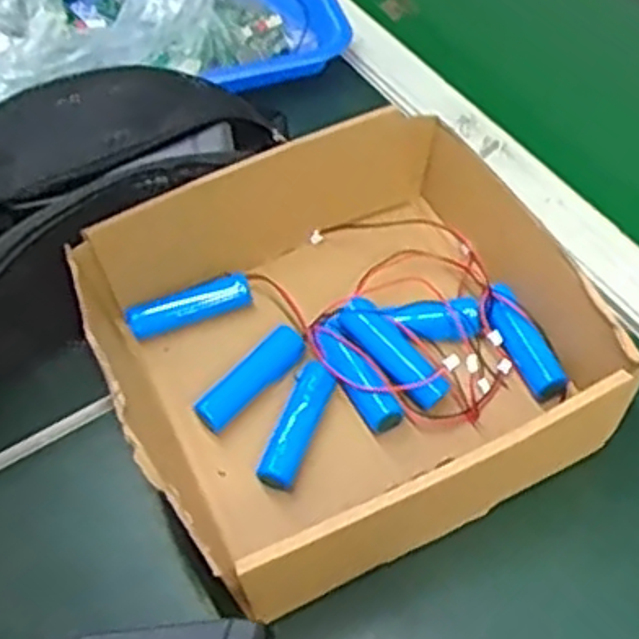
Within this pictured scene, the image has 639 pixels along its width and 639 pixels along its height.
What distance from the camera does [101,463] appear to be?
47.3cm

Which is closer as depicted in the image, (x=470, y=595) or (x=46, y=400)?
(x=470, y=595)

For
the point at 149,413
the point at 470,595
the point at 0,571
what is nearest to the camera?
the point at 470,595

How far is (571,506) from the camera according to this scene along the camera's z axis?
42.2 cm

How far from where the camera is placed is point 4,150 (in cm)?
54.4

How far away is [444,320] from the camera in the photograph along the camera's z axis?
1.569 ft

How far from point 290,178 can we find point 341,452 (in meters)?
0.156

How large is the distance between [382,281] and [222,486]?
0.147 m

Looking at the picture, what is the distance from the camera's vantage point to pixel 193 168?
48.7 centimetres

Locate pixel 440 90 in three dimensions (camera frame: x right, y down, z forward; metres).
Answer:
(0.082, -0.154, 0.609)

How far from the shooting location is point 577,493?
425 mm

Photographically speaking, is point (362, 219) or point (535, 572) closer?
point (535, 572)

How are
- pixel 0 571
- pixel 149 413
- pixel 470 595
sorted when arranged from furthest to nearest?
pixel 149 413 → pixel 0 571 → pixel 470 595

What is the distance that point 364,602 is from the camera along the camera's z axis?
1.333 ft

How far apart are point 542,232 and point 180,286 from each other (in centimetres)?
20.3

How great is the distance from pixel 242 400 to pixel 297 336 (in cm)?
4.6

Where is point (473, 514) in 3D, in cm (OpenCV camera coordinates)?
(7.2, 9.1, 42.0)

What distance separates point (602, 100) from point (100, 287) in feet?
2.372

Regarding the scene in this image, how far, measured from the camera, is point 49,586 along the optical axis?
0.453 metres

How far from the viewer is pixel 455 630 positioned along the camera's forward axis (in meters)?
0.397

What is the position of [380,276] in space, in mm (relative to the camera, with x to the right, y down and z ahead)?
(34, -24, 509)

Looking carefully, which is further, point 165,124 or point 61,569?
point 165,124

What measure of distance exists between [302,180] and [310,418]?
0.457 feet
